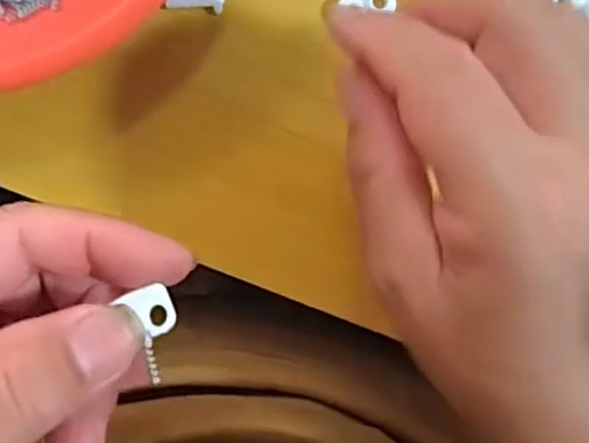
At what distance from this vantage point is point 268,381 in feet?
0.922

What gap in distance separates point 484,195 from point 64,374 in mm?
99

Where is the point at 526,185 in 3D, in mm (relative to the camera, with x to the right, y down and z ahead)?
(48, -8, 147)

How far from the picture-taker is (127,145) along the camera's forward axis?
24.5 cm

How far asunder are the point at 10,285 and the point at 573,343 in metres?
0.132

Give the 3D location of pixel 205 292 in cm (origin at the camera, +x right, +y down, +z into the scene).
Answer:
(-4.3, 3.2, 34.1)

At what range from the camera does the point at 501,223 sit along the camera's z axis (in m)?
0.149

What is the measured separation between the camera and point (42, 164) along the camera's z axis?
247 millimetres

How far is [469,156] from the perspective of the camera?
0.152 meters

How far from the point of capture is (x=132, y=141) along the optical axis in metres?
0.245

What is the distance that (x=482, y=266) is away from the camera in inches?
6.10

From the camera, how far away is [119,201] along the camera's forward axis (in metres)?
0.250

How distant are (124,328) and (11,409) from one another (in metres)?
0.030

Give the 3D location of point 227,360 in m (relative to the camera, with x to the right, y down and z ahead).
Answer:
(-0.027, 0.054, 0.287)

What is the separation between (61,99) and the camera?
24.0 cm
